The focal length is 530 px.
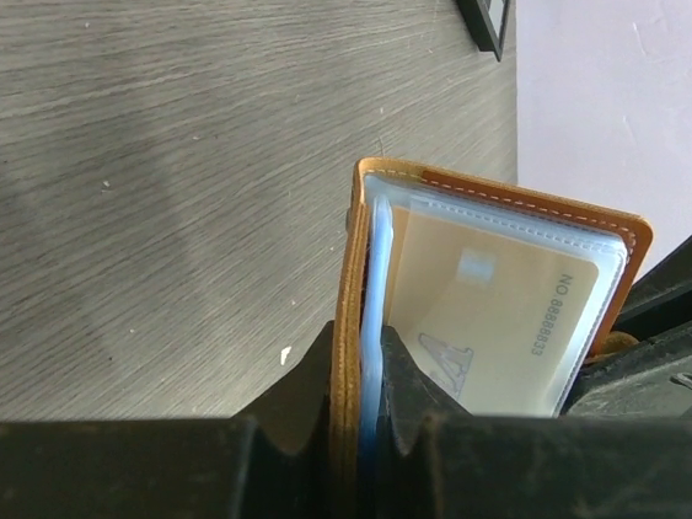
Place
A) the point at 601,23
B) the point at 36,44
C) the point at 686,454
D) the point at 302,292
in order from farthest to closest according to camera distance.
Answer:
the point at 601,23, the point at 302,292, the point at 36,44, the point at 686,454

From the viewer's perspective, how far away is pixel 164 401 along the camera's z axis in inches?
8.28

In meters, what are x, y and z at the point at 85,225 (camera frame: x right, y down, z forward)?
(-0.085, -0.011, 0.176)

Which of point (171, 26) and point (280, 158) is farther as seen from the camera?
point (280, 158)

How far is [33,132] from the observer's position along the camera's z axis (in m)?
0.160

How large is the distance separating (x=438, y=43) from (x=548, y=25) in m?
0.289

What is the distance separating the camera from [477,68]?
0.511m

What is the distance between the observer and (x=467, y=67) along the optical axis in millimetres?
486

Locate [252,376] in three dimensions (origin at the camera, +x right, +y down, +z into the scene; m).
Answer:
(-0.045, 0.057, 0.257)

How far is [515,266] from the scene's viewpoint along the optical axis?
4.80 inches

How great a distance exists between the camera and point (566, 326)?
0.407ft

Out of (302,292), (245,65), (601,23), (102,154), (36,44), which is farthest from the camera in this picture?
(601,23)

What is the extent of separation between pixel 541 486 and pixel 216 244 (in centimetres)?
21.0

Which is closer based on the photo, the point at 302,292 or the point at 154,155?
the point at 154,155

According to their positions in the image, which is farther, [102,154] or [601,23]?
[601,23]

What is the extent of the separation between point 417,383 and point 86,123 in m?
0.140

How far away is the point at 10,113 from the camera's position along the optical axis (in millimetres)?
153

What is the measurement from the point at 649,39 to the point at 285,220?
539 millimetres

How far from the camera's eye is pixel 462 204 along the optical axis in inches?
4.80

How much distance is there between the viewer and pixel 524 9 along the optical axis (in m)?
0.632

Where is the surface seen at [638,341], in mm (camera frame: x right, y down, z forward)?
(87, 24, 153)

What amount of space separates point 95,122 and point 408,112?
9.89 inches

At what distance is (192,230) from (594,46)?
583 millimetres
